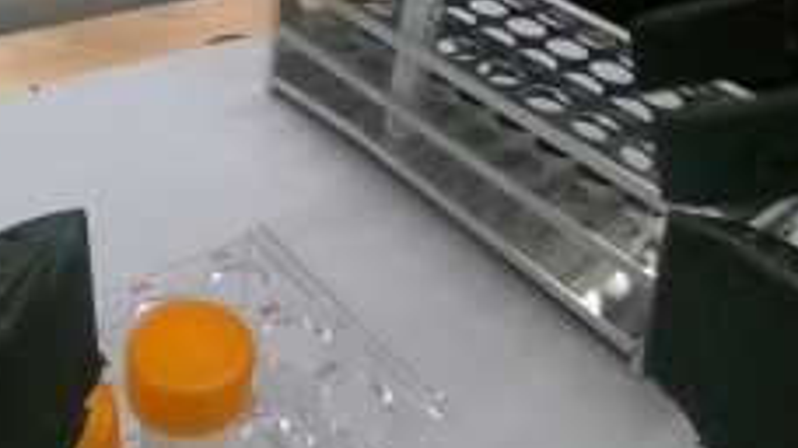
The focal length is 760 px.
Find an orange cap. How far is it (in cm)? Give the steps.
Location: (187, 355)
Edges: (190, 302), (190, 435)
Size in the image = 435 - 302 = 133 px
Physical size ≈ 2.1 cm
Distance = focal length × physical size / size in the image = 760 × 2.1 / 133 = 12.0 cm
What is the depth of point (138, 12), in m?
0.530
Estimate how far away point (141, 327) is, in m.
0.123
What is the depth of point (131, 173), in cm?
35.4
